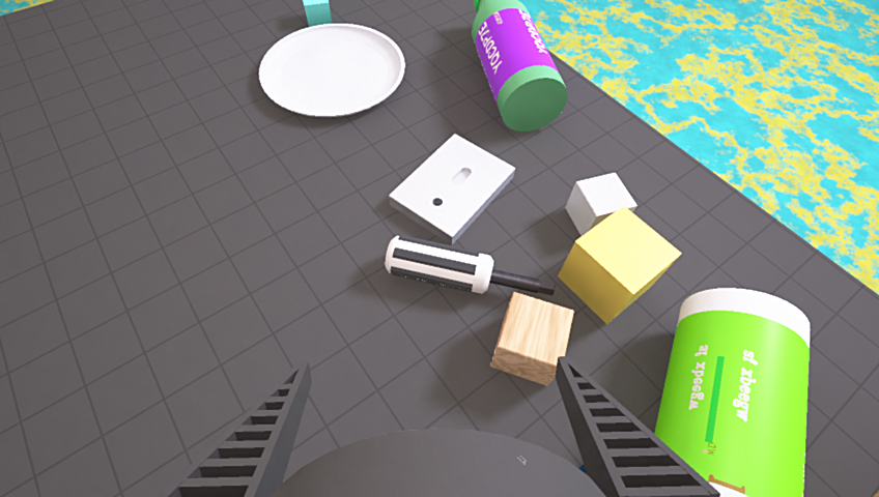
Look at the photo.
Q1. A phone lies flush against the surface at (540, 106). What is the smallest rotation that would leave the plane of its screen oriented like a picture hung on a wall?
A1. About 0°.

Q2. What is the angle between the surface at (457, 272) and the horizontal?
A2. About 53°.

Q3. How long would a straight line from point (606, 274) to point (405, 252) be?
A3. About 0.126 m.

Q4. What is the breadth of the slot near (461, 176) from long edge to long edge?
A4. About 0.009 m.

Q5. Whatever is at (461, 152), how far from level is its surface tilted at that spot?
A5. About 0°.

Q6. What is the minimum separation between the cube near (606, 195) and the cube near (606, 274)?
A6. About 0.006 m.

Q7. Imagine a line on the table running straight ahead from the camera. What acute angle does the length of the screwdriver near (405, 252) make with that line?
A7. About 79°.

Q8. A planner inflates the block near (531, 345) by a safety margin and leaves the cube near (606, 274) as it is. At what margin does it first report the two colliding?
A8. About 0.030 m.

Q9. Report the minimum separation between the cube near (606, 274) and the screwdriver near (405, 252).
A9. About 0.014 m.

